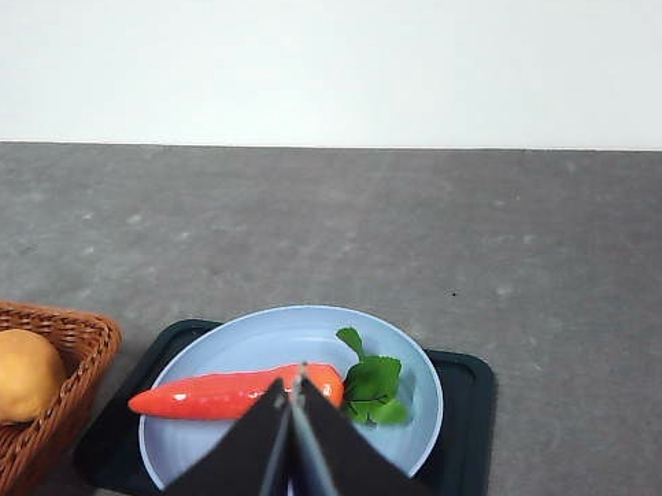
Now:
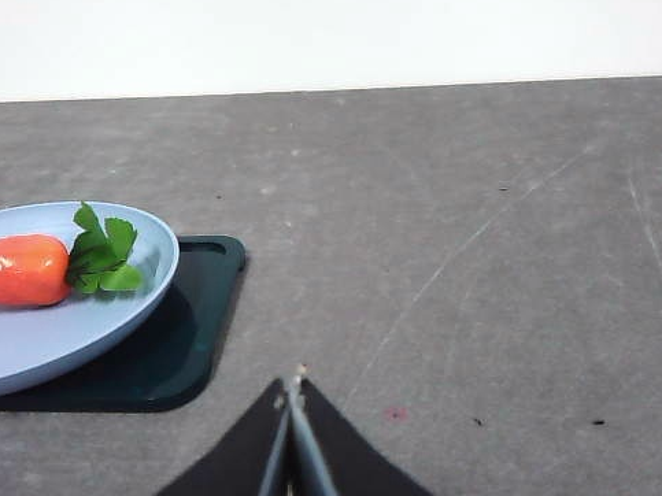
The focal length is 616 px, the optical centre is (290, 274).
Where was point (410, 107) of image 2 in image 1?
[652, 183]
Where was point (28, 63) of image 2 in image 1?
[257, 113]
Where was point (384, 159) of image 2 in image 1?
[629, 259]
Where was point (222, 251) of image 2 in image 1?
[472, 376]
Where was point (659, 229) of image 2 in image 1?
out of view
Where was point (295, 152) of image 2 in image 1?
[528, 239]
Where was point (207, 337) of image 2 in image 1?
[472, 487]
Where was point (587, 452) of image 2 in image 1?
out of view
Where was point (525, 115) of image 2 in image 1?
out of view
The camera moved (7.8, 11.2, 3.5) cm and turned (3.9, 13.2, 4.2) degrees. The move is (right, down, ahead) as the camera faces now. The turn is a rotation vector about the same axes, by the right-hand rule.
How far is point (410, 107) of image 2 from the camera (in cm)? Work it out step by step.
In image 1: (652, 183)
Lens distortion: small
With the camera's turn undone = (652, 183) rotated by (-3.9, -13.2, -4.2) degrees = (474, 214)
Disparity in y = 214 − 107 = 107 px
Pixels from centre = 214 − 274 = -60 px
Depth = (focal length × move down − pixels from centre × move ahead) ÷ disparity = (616 × 11.2 − (-60) × 3.5) ÷ 107 = (6899.2 − (-210)) ÷ 107 = 7109.2 ÷ 107 = 66.4 cm
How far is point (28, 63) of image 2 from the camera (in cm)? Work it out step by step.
In image 1: (257, 113)
Lens distortion: small
With the camera's turn undone = (257, 113) rotated by (-3.9, -13.2, -4.2) degrees = (101, 160)
Disparity in y = 160 − 63 = 97 px
Pixels from centre = 160 − 274 = -114 px
Depth = (focal length × move down − pixels from centre × move ahead) ÷ disparity = (616 × 11.2 − (-114) × 3.5) ÷ 97 = (6899.2 − (-399)) ÷ 97 = 7298.2 ÷ 97 = 75.2 cm
